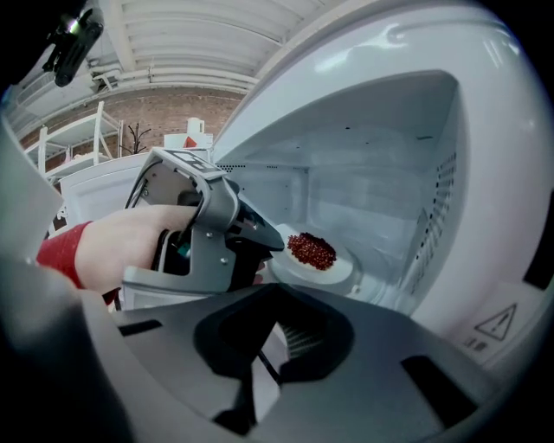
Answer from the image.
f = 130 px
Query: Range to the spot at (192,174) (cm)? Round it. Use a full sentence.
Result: The spot at (192,174) has a depth from the camera of 9 cm.
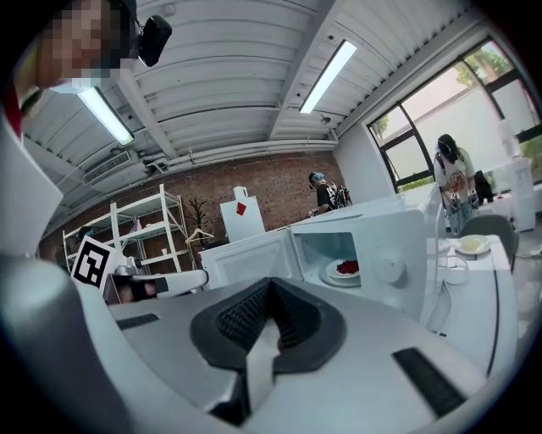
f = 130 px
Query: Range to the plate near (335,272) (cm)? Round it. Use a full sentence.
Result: The plate near (335,272) has a depth from the camera of 34 cm.
